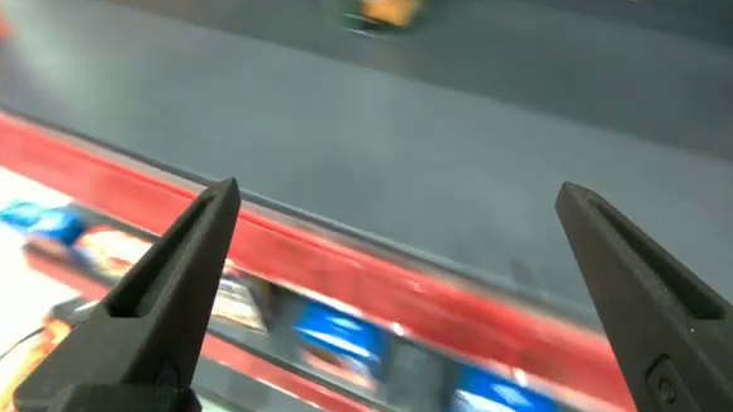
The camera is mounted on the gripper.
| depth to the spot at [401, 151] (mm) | 241 |
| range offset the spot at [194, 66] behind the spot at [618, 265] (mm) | 198 |
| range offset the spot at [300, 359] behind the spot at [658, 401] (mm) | 477 |
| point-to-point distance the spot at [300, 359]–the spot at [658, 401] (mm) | 526 |
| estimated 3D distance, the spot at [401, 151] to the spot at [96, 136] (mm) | 185 |
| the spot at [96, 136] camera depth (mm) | 252 |
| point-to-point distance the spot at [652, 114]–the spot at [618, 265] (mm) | 217 |
